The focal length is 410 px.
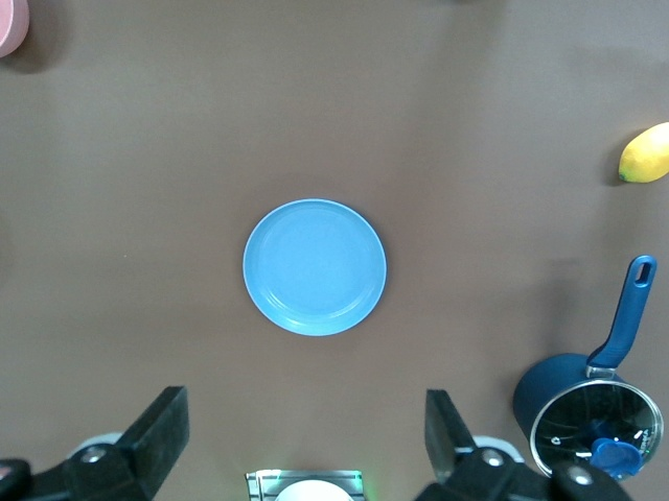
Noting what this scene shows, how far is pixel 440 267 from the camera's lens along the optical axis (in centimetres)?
57.5

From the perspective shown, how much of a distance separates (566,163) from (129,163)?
0.591m

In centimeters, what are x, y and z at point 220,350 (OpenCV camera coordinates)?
(-18.1, 15.2, 62.5)

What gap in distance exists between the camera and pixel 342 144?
53.8 centimetres

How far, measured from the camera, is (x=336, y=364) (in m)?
0.622

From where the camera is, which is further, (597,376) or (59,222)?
(59,222)

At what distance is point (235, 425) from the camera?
659 mm

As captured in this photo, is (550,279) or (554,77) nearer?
(554,77)

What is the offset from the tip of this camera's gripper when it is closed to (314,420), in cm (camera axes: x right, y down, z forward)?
(-2.6, 21.1, 48.6)

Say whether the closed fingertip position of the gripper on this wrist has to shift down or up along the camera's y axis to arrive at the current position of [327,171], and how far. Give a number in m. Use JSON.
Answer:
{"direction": "up", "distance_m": 0.169}

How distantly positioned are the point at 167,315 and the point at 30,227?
235 mm

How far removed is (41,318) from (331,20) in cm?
61.4

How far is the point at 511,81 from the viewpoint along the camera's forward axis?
0.509m

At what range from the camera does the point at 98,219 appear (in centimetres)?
57.9

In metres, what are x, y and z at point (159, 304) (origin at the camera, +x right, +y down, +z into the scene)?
(-0.269, 0.079, 0.609)

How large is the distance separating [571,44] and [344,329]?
0.471 m

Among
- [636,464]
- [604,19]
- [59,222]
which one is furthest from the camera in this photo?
[59,222]

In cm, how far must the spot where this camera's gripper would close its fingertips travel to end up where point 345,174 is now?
41.8

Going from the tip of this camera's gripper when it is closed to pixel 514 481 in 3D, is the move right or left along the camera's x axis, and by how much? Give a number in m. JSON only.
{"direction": "right", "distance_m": 0.054}

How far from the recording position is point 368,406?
639mm

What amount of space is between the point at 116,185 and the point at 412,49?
0.439 m

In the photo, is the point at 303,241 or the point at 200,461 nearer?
the point at 303,241

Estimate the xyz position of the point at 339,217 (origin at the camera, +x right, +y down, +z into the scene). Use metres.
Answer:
(0.003, -0.047, 0.556)

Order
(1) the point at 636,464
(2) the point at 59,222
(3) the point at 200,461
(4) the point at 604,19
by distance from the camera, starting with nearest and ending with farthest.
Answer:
1. (4) the point at 604,19
2. (1) the point at 636,464
3. (2) the point at 59,222
4. (3) the point at 200,461

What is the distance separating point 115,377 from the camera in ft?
2.120

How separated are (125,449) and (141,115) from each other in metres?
0.530

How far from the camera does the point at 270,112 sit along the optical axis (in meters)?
0.531
